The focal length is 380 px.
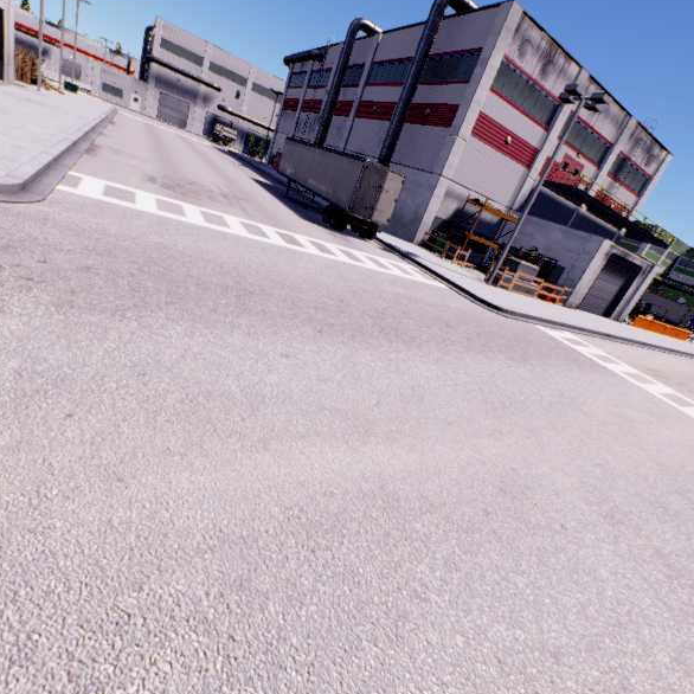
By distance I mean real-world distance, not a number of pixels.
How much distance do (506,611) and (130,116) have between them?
6450 centimetres

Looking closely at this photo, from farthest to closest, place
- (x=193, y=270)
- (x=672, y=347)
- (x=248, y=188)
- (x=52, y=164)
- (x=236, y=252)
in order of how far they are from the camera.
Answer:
(x=672, y=347), (x=248, y=188), (x=52, y=164), (x=236, y=252), (x=193, y=270)

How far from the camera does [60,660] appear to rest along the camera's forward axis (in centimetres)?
210

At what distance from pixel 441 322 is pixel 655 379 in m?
10.8

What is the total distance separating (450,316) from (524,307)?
27.2 ft

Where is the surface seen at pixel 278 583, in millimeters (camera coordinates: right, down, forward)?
(-506, 1767, 2868)

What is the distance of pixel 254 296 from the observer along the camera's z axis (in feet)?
25.9

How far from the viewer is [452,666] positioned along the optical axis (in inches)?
109

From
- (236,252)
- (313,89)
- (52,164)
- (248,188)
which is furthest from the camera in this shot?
(313,89)

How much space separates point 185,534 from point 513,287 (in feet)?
77.2

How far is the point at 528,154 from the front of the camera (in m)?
28.2

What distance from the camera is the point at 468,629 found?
120 inches

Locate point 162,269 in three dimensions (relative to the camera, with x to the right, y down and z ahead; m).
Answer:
(-3.61, -1.53, 7.49)

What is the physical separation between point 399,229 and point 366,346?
77.9 feet

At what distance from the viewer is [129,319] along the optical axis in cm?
543

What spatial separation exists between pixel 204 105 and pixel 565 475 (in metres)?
87.0

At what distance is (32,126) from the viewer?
15.3 metres

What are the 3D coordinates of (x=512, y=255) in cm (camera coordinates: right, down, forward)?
(1318, -732, 2986)

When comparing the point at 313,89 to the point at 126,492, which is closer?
the point at 126,492

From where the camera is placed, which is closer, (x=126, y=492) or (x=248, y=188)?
(x=126, y=492)

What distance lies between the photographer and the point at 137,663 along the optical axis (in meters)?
2.20

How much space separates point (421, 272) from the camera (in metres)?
18.7

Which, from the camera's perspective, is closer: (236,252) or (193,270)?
(193,270)
